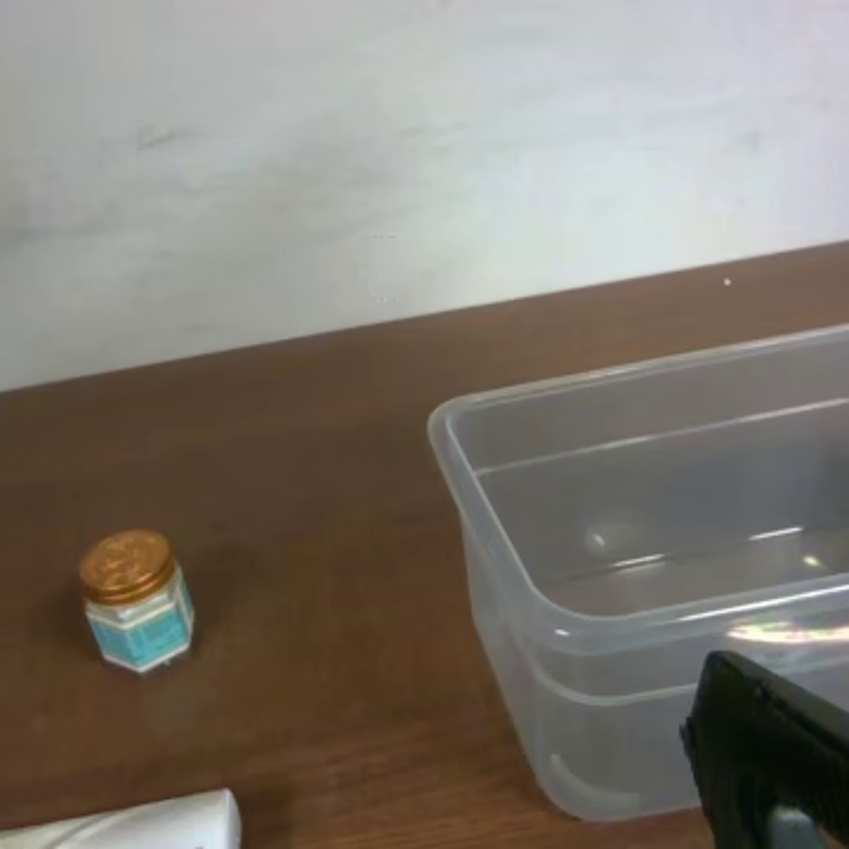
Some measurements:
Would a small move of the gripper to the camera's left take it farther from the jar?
No.

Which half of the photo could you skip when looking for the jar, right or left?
Right.

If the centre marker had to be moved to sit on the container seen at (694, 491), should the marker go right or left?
Right.

